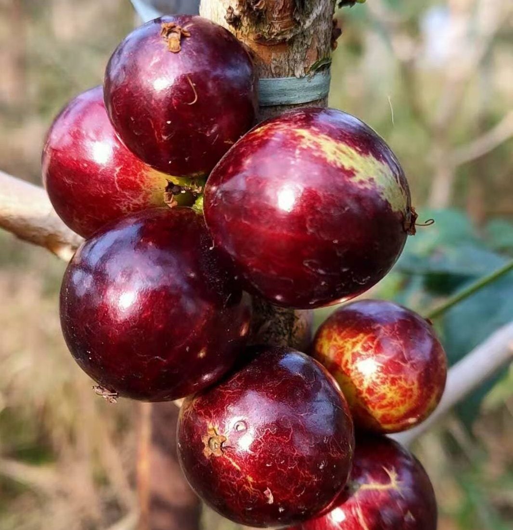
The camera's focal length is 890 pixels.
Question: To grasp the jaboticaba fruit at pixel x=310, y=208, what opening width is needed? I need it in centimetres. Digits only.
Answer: 2.7

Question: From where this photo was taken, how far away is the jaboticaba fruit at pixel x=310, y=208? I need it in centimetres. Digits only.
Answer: 11.6

